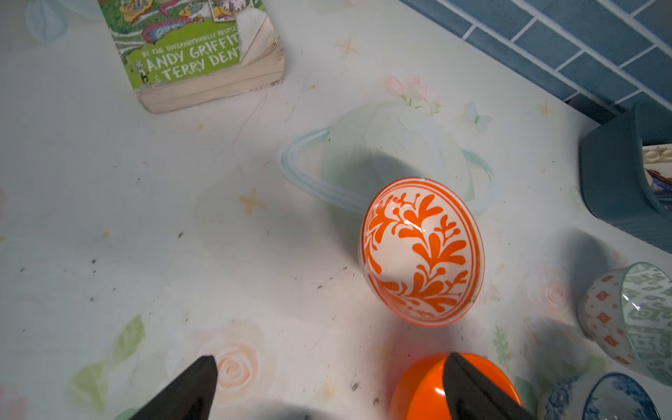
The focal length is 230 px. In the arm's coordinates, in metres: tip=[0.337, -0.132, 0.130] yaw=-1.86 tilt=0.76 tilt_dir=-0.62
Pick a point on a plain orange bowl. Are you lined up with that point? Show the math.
Plain orange bowl: pixel (415, 396)
Spot straight below the gripper: (288, 318)
Offset right in the picture ~ 0.086 m
Offset up in the picture ~ -0.046 m
Picture right, in the arm's axes = (cos(yaw), sin(yaw)) = (cos(-1.86), sin(-1.86)) = (-0.285, -0.958)
Picture up, in the arm's axes = (-sin(yaw), cos(yaw)) = (0.958, -0.285)
Move = offset right * picture right + offset up * picture up = 0.086 * (-0.285, -0.958) + (-0.046) * (0.958, -0.285) = (-0.069, -0.069) m
Target = tip + move = (0.337, -0.132) + (-0.069, -0.069) = (0.268, -0.201) m
Length of the move = sqrt((-0.069)**2 + (-0.069)**2) = 0.098 m
Lined up (within 0.02 m)? 0.098 >= 0.02, so no
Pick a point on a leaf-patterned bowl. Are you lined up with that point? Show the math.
Leaf-patterned bowl: pixel (421, 251)
Spot straight below the gripper: (288, 318)
Offset right in the picture ~ 0.129 m
Offset up in the picture ~ 0.057 m
Picture right, in the arm's axes = (cos(yaw), sin(yaw)) = (cos(-1.86), sin(-1.86)) = (-0.285, -0.958)
Picture up, in the arm's axes = (-sin(yaw), cos(yaw)) = (0.958, -0.285)
Move = offset right * picture right + offset up * picture up = 0.129 * (-0.285, -0.958) + 0.057 * (0.958, -0.285) = (0.018, -0.140) m
Target = tip + move = (0.337, -0.132) + (0.018, -0.140) = (0.355, -0.272) m
Length of the move = sqrt(0.018**2 + (-0.140)**2) = 0.141 m
Lined up (within 0.02 m)? 0.141 >= 0.02, so no
